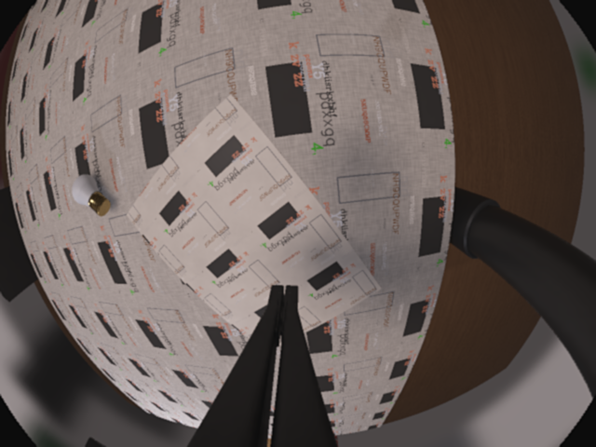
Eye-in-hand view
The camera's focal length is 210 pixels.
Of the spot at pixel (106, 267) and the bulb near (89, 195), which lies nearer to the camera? the bulb near (89, 195)
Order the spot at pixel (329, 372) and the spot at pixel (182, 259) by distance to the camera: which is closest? the spot at pixel (182, 259)
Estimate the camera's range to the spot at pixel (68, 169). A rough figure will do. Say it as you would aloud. twenty centimetres
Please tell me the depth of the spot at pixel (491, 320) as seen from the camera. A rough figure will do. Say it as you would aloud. one hundred fifty-six centimetres
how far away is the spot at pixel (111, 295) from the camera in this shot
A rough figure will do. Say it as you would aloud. twenty-eight centimetres
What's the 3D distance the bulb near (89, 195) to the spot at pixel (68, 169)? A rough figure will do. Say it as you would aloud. twelve centimetres
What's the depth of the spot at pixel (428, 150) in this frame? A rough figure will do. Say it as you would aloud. twenty centimetres
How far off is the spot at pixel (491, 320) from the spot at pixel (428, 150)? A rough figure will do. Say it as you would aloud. two hundred seventy-six centimetres
